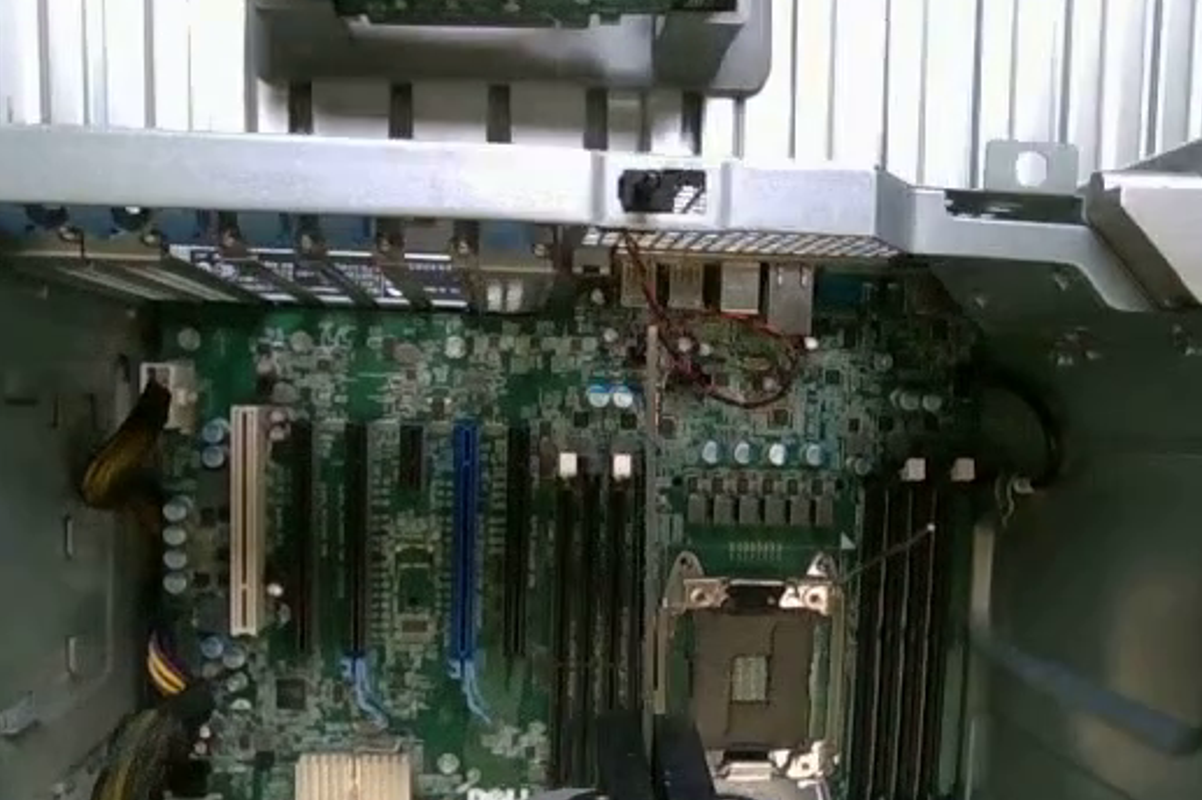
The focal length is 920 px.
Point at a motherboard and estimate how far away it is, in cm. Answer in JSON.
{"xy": [461, 536], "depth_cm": 35.7}
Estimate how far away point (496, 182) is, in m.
0.204
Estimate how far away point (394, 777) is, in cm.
35.7
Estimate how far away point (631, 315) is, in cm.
35.9
